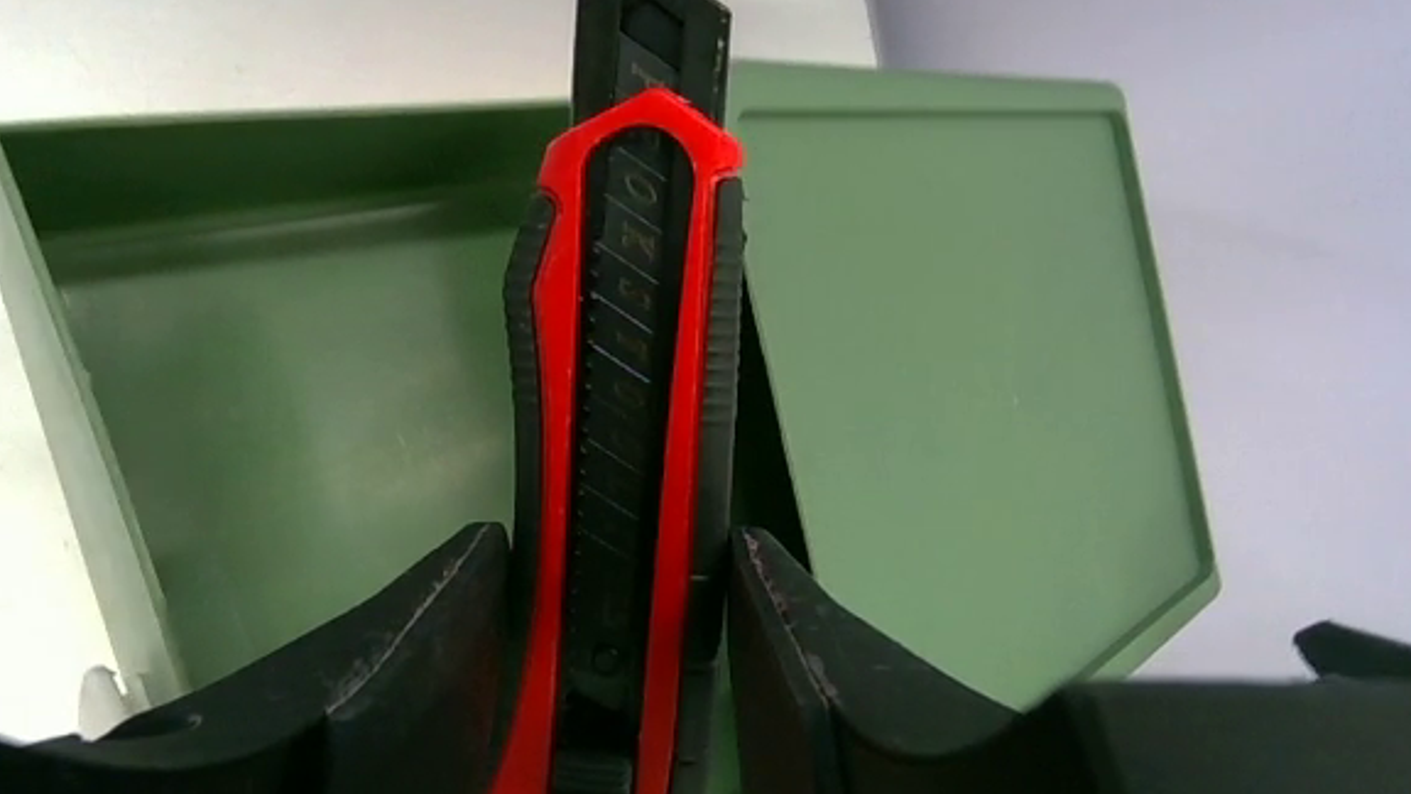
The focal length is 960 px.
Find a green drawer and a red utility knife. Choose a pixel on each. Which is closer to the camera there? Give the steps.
Green drawer: at (253, 300), depth ≈ 20.1 cm
Red utility knife: at (623, 275), depth ≈ 12.5 cm
Comparison: 12.5 < 20.1
Closer: red utility knife
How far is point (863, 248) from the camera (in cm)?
22.4
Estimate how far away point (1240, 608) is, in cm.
56.8
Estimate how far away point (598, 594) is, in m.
0.13
